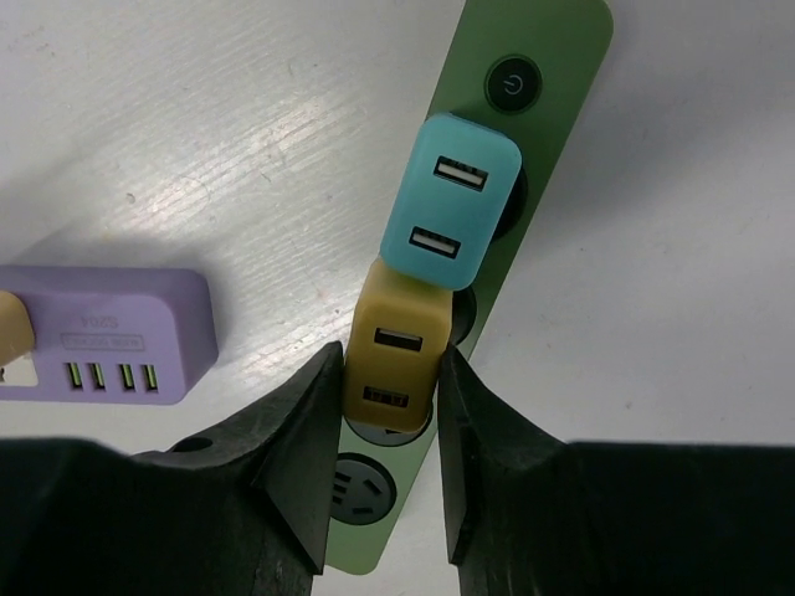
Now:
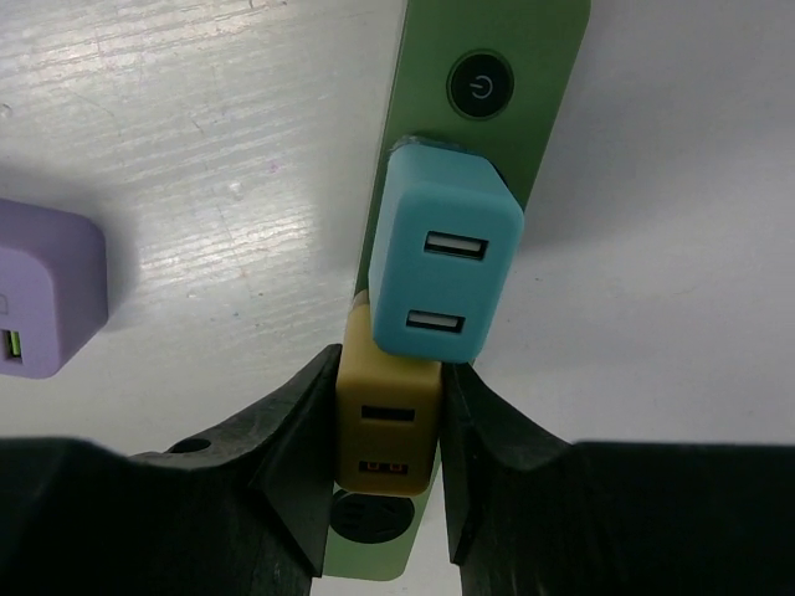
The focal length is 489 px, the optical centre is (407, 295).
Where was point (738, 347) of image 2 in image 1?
out of view
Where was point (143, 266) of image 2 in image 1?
[240, 303]
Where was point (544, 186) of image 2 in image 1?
[562, 163]
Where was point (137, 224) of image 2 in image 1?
[230, 267]
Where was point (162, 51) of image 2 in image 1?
[233, 126]
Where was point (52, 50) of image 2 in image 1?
[159, 145]
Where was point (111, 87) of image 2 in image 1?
[200, 162]
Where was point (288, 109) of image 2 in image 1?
[333, 148]
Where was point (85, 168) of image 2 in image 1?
[187, 230]
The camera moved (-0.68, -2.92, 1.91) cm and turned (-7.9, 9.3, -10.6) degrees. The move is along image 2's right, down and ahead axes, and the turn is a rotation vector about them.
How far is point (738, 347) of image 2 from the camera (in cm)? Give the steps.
In image 1: out of view, so can't triangulate
Estimated depth ≈ 20.2 cm
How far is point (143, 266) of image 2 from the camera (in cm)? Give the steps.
In image 1: (240, 303)
Lens distortion: small
Without the rotation = (240, 303) rotated by (7.9, -9.3, 10.6) degrees = (151, 192)
Shift in y = 192 − 266 = -74 px
Pixels from centre = 192 − 295 = -103 px
Depth = (focal length × move down − pixels from centre × move ahead) ÷ shift = (489 × (-2.92) − (-103) × 1.91) ÷ (-74) = (-1427.88 − (-196.73)) ÷ (-74) = -1231.15 ÷ (-74) = 16.6 cm
